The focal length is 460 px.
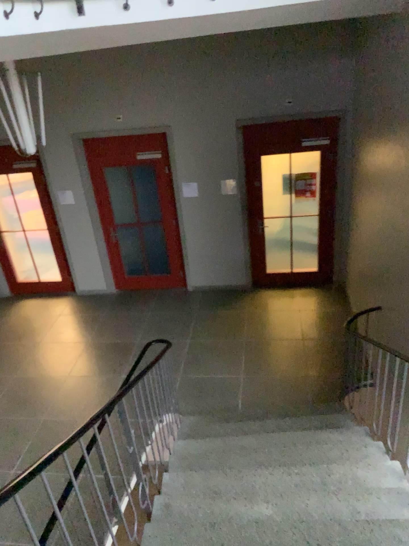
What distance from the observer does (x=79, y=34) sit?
2.86m

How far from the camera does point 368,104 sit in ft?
13.7

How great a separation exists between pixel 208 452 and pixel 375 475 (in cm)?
121

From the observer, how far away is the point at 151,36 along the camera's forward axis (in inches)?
120

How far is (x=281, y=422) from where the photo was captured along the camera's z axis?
4156mm

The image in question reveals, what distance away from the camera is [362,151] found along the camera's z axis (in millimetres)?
4402

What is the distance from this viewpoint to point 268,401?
4.68 m

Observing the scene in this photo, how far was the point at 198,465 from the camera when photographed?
329 cm

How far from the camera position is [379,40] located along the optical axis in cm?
384

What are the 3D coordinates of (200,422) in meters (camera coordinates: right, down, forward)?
(-0.03, 1.45, 4.26)

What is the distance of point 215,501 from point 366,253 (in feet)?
9.82

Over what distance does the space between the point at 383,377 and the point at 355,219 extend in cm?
159

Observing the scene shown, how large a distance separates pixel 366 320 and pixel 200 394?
6.35ft

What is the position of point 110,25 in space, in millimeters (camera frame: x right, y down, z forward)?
(-577, -1499, 2832)

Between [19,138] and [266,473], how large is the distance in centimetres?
337

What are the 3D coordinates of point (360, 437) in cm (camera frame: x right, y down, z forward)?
(128, 139, 374)

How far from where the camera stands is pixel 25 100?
12.4 feet
